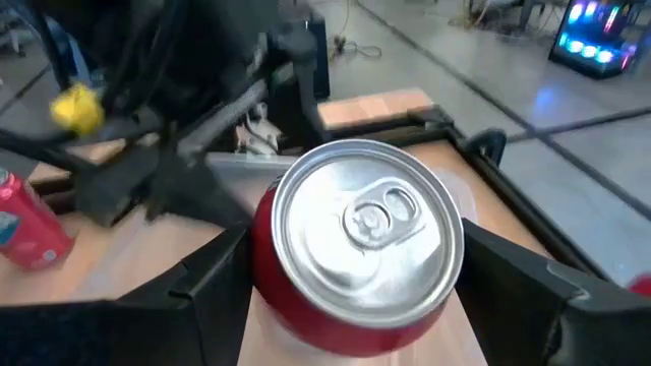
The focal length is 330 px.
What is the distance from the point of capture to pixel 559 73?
2.497 m

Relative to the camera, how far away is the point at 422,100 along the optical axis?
0.670m

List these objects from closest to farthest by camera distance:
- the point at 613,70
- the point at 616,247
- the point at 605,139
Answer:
1. the point at 616,247
2. the point at 605,139
3. the point at 613,70

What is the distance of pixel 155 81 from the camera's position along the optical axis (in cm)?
17.9

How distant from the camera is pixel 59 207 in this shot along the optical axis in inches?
18.72

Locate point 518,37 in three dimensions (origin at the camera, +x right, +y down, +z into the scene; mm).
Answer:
(1838, -1378, 3103)

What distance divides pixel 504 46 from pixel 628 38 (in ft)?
2.783

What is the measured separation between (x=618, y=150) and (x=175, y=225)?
2.216 metres

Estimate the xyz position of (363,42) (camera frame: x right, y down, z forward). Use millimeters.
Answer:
(388, -1377, 3233)

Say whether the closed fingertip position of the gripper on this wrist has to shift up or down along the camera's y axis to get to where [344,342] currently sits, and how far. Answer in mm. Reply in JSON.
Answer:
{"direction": "down", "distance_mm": 24}

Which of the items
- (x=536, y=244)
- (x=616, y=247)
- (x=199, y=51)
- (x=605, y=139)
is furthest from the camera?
(x=605, y=139)

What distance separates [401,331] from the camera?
88 millimetres

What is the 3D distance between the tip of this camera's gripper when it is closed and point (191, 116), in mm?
131

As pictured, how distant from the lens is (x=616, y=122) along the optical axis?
1.956m

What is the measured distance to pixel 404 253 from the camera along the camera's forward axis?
91 mm

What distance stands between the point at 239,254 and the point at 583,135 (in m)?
2.364

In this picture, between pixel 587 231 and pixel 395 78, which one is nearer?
pixel 587 231

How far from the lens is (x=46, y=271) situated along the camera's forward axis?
413 millimetres

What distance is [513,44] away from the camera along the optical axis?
2.994 metres

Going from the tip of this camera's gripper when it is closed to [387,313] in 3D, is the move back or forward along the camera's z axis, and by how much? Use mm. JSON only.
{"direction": "back", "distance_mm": 25}

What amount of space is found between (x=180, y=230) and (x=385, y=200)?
422mm

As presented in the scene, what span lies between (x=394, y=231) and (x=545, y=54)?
3.467 m

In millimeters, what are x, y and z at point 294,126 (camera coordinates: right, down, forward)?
(-22, -41, 245)

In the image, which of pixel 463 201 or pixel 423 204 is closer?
pixel 423 204

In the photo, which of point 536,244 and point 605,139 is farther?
point 605,139

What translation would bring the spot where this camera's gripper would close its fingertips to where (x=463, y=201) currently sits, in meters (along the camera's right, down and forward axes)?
(0.181, 0.008, 0.344)

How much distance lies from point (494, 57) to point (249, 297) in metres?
3.277
